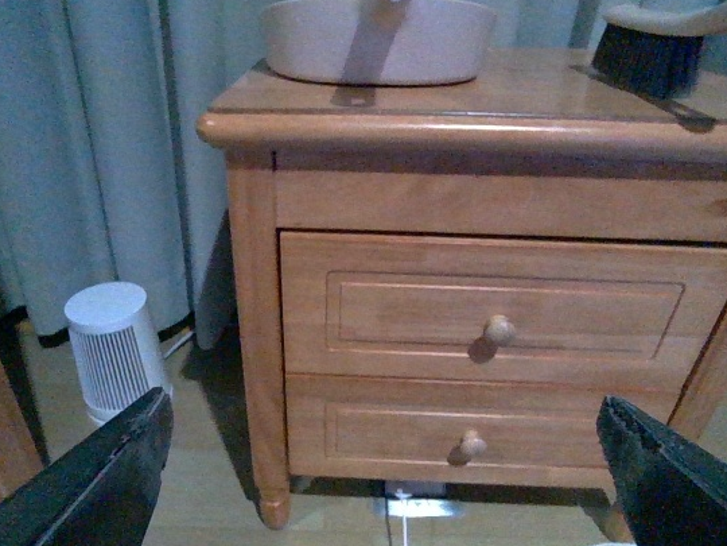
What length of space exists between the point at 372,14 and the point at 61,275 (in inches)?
26.48

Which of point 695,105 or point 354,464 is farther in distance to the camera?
point 354,464

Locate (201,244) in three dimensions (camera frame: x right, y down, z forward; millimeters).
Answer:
(-243, -42, 794)

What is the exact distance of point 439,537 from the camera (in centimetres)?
64.3

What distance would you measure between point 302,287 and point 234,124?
14.5 cm

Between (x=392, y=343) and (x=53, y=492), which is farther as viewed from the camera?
(x=392, y=343)

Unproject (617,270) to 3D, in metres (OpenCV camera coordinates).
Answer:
(0.202, -0.002, 0.439)

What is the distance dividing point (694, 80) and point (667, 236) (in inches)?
5.25

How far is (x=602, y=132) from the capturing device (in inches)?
14.35

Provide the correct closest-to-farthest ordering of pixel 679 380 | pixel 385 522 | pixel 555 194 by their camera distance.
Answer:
1. pixel 555 194
2. pixel 679 380
3. pixel 385 522

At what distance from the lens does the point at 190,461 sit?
725 mm

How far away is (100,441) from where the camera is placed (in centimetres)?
7.9

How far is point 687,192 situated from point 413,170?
200 mm

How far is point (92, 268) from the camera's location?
0.864 m

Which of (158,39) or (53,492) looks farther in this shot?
(158,39)

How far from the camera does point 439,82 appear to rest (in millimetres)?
454

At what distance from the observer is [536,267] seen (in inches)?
17.12

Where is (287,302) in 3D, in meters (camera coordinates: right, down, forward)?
(-0.064, 0.025, 0.449)

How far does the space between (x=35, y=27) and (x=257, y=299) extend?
1.770 feet

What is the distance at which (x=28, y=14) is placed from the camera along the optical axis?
677mm

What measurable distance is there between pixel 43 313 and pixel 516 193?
765 mm

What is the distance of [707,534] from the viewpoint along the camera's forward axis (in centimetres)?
7.7

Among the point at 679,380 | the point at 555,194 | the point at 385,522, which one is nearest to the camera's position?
the point at 555,194
